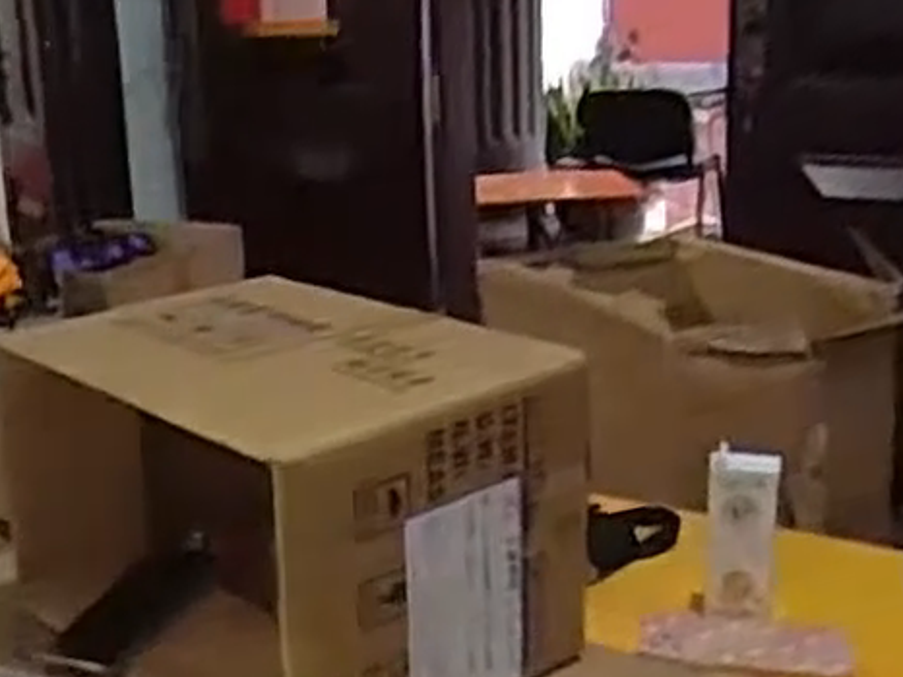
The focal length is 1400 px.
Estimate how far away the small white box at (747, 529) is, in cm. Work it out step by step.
Opposite edges: (745, 450), (736, 616)
Actual size ≈ 13.4 cm
Size in the image = √((745 − 736)² + (616 − 450)²) = 166 px
Distance = focal length × actual size ÷ size in the image = 1400 × 13.4 ÷ 166 = 113.0 cm
